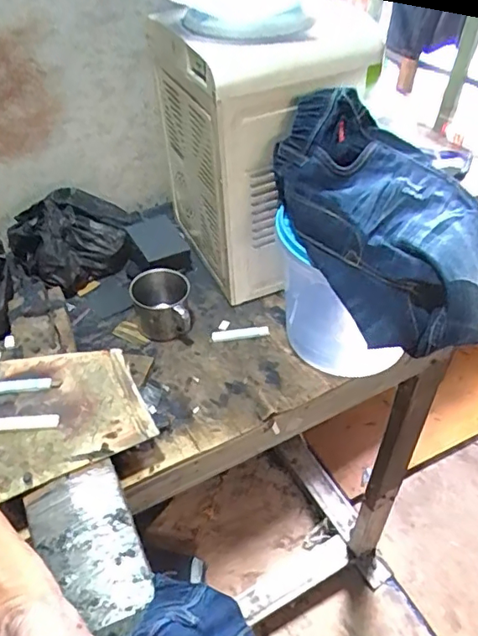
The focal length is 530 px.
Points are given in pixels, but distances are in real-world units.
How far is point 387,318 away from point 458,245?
4.15 inches

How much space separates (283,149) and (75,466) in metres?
0.434

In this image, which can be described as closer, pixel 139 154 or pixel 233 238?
pixel 233 238

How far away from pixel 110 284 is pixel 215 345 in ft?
0.794

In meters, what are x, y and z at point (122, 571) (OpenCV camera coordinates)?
(-0.110, 0.238, 0.497)

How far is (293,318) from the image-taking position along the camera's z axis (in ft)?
2.418

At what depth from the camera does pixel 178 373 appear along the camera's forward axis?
737 millimetres

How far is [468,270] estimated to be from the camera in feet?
1.771

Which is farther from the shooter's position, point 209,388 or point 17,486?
point 209,388

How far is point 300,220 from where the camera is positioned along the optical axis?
61.6 cm

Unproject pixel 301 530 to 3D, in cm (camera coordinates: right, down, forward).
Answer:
(16.1, 55.0, 138.7)

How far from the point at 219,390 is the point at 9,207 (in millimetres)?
558

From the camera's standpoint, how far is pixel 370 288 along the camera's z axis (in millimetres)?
547

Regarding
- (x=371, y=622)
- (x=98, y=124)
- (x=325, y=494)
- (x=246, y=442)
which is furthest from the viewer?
(x=325, y=494)

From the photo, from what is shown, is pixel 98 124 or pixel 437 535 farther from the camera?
pixel 437 535

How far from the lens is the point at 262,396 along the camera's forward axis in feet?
2.307

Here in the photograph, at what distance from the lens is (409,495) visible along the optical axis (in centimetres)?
144.2

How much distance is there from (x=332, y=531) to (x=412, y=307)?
98.9 cm

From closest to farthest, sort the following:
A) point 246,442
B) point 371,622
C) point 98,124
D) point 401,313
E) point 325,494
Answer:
point 401,313 < point 246,442 < point 98,124 < point 371,622 < point 325,494

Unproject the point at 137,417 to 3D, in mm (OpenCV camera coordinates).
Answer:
(-119, 117, 621)

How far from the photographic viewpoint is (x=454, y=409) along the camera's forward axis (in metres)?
1.624

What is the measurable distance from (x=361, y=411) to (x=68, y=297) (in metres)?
1.041

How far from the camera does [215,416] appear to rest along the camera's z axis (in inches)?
26.79
